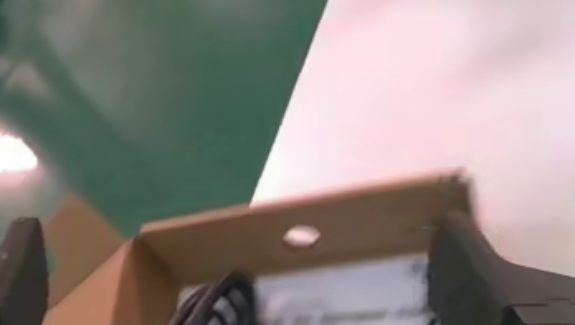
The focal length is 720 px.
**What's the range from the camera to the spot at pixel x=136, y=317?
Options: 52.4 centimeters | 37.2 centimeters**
37.2 centimeters

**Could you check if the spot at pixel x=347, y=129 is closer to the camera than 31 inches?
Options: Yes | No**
Yes

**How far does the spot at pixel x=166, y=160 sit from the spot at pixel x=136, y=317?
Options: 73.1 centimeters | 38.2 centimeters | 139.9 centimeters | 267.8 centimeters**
139.9 centimeters

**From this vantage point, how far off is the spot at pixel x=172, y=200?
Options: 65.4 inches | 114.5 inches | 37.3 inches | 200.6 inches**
65.4 inches

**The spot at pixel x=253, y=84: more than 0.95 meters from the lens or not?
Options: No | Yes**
Yes

